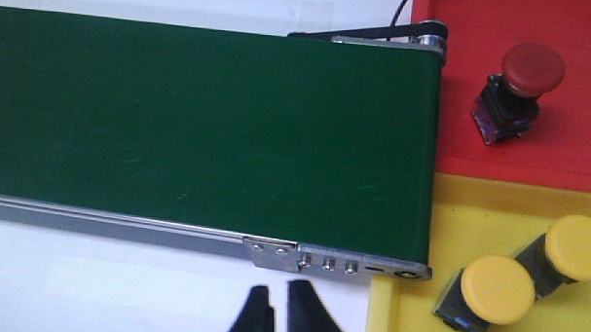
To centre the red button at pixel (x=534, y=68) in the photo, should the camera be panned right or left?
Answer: right
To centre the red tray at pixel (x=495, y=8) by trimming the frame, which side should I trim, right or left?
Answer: left
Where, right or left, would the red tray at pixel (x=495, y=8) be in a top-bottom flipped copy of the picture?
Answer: right
